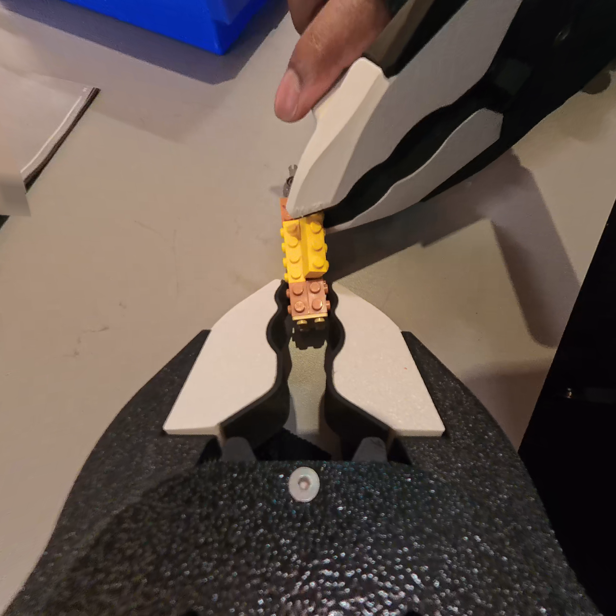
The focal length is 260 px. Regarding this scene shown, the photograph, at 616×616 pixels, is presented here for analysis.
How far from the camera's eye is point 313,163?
95mm

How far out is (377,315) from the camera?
0.333 feet

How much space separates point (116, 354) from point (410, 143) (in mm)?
185

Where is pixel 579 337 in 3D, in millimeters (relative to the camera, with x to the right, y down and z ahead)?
(154, 16, 147)

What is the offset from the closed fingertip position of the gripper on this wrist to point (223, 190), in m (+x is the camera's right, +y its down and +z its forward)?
(-0.057, -0.069, 0.034)

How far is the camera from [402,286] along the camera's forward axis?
0.157 meters

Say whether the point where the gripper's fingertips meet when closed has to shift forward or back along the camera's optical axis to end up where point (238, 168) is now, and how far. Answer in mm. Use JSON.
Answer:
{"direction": "forward", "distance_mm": 39}

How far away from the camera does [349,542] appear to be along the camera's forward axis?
42mm

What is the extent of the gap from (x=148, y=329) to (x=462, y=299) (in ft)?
0.613

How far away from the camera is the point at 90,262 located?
0.162 metres

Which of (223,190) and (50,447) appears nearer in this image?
(50,447)

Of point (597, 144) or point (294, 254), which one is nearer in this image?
point (294, 254)

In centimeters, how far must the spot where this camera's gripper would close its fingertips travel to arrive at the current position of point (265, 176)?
9.3

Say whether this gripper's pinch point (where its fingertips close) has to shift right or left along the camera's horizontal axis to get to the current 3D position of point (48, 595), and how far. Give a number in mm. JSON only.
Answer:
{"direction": "left", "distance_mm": 39}

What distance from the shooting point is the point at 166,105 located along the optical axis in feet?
0.648

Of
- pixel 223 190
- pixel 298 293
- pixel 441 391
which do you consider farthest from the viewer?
pixel 223 190

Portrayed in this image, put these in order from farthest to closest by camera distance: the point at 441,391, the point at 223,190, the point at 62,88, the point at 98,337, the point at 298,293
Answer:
the point at 62,88, the point at 223,190, the point at 98,337, the point at 298,293, the point at 441,391

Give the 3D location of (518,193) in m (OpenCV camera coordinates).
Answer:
(0.142, -0.077, 0.174)

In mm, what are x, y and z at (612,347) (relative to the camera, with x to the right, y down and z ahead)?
(155, 20, 132)

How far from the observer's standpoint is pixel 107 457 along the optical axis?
0.056 metres

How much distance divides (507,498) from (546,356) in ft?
0.439

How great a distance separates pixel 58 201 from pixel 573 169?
0.354 metres

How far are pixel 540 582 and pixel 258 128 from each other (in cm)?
24.2

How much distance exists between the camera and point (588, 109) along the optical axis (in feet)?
0.634

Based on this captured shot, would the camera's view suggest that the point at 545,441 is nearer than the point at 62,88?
Yes

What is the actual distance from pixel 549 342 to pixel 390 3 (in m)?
0.173

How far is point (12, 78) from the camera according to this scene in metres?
0.203
